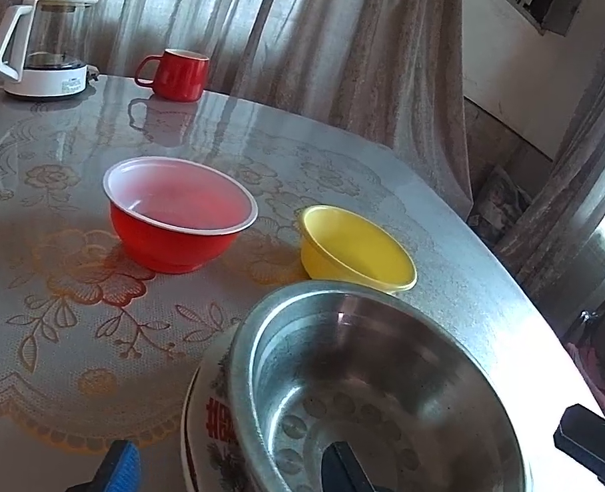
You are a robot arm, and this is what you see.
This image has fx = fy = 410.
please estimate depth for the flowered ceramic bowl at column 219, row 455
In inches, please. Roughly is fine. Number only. 6
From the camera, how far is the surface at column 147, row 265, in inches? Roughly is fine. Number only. 11
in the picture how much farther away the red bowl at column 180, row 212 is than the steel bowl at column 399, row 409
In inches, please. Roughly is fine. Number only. 4
